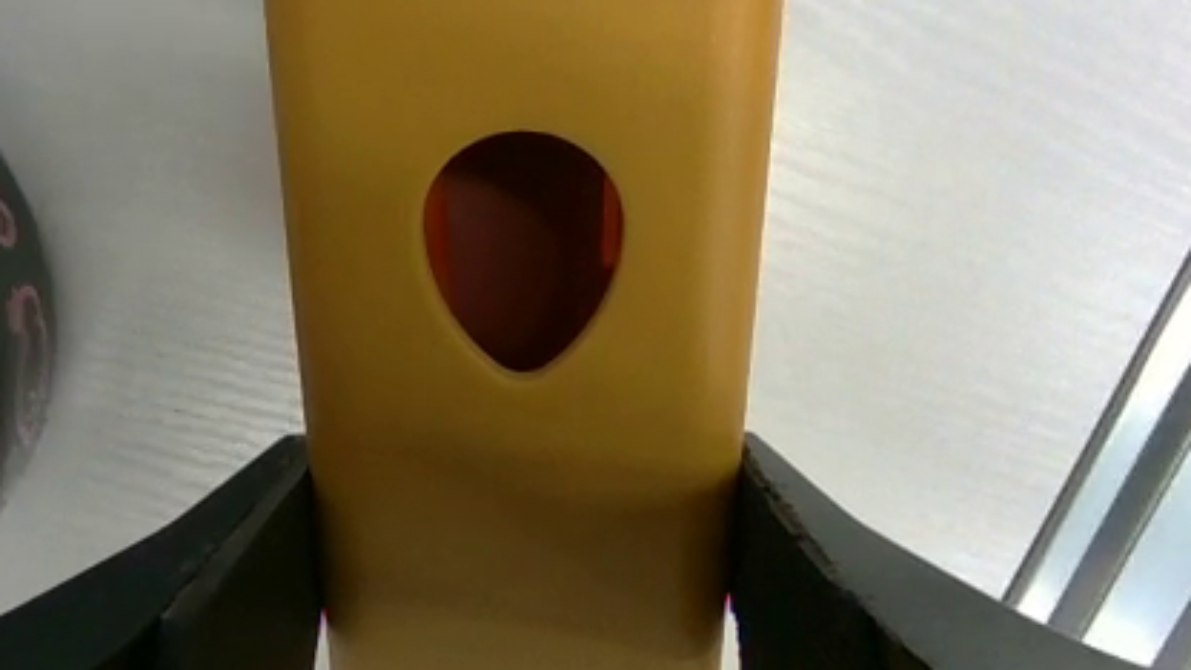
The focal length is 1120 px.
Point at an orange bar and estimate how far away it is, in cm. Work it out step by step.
Pixel: (525, 459)
Edges: (302, 379), (745, 379)
Size in pixels = 745 - 302 = 443 px
Actual size ≈ 4.8 cm
Depth = focal length * actual size / size in pixels = 1120 * 4.8 / 443 = 12.1 cm
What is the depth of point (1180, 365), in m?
0.230
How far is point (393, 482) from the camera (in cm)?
12.3
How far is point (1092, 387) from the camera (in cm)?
22.9
